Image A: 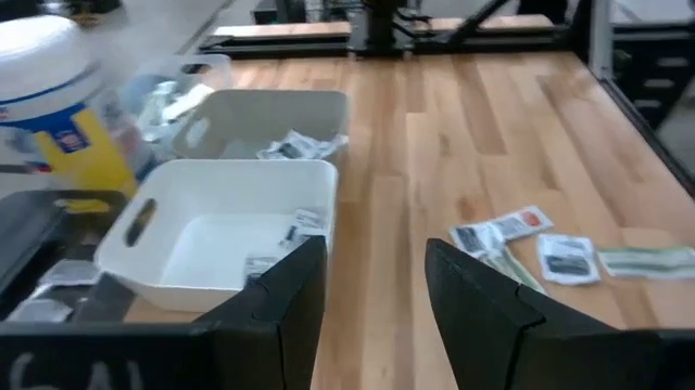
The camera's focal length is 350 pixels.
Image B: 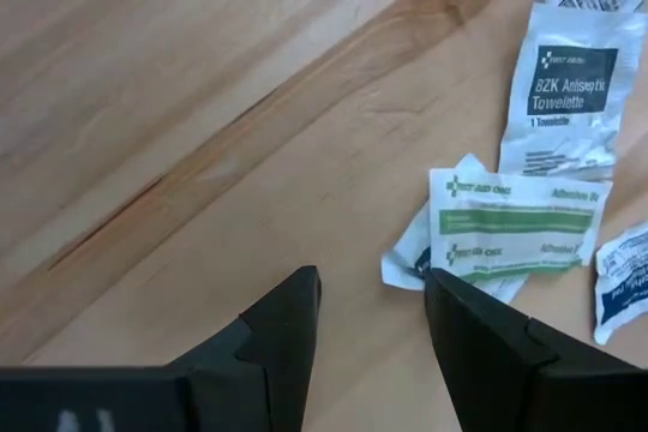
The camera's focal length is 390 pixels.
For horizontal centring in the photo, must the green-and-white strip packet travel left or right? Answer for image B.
left

